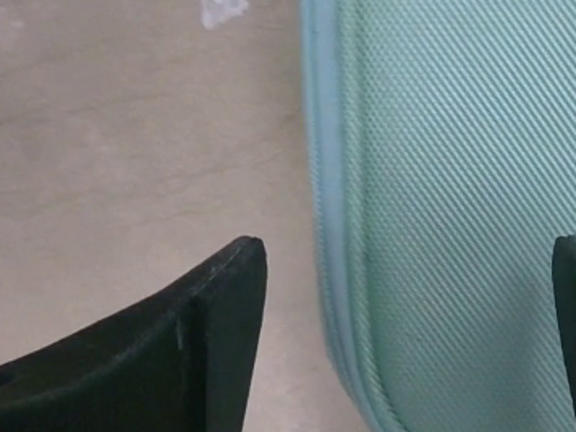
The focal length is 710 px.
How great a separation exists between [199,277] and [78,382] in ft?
0.148

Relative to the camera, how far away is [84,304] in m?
0.277

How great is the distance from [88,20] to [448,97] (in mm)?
155

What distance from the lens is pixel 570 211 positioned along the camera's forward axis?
0.501ft

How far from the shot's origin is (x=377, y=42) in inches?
6.17

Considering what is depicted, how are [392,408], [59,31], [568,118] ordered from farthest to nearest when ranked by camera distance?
[59,31] > [392,408] > [568,118]

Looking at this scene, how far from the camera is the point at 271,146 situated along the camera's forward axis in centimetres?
25.9

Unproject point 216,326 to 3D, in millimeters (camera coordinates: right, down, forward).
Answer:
(-11, 17, 116)

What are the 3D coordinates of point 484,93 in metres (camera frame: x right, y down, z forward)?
(0.044, -0.028, 0.153)

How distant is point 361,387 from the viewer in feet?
0.563

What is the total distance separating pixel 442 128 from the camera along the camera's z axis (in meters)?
0.155

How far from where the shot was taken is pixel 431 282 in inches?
6.36

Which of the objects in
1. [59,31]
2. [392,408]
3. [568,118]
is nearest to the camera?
[568,118]

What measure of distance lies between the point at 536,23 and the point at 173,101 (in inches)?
5.78

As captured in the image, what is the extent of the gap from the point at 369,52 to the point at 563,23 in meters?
0.044

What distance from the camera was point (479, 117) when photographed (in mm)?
153

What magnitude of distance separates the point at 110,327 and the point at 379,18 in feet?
0.301

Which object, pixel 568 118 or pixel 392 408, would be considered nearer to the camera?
pixel 568 118

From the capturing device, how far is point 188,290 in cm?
11.6

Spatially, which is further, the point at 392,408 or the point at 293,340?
the point at 293,340

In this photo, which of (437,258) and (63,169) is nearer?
(437,258)

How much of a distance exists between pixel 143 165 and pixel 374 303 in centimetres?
12.8

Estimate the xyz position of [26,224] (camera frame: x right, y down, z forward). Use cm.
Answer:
(-9.2, 0.2, 27.4)
